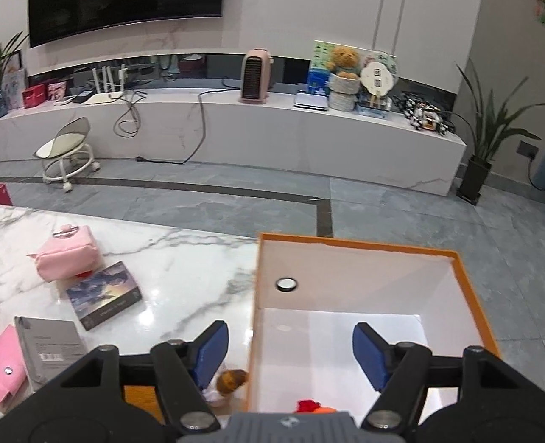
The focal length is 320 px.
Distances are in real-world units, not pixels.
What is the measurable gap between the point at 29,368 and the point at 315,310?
32.2cm

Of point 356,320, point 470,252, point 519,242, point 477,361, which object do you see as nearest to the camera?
point 477,361

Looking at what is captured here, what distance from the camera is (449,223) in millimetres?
1267

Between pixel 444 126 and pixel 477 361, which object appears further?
pixel 444 126

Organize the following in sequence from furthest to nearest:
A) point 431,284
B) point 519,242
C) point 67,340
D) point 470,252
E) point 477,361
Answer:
point 519,242 > point 470,252 > point 431,284 > point 67,340 > point 477,361

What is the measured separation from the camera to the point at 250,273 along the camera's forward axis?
1.368 ft

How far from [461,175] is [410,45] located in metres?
0.773

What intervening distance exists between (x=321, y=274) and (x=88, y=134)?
1.597 metres

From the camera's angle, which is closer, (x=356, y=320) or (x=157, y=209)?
(x=356, y=320)

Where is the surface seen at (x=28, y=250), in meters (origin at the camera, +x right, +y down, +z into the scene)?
(-0.411, 0.036, 0.417)

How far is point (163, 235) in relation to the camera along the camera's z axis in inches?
18.33

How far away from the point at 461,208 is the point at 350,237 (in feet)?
2.330

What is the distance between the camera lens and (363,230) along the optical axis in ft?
3.844

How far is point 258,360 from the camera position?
0.313 metres

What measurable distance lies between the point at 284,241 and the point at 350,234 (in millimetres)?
891

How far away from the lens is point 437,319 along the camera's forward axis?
32.0cm

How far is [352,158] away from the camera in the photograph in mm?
1410

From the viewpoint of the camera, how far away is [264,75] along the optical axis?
49.85 inches

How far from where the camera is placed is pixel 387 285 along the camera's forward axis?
0.336 metres

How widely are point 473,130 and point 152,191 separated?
1.645 metres

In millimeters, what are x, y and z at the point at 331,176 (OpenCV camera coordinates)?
(275, -215, 1479)

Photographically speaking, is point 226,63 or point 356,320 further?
point 226,63

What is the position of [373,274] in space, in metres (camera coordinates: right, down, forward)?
(0.108, 0.056, 0.327)
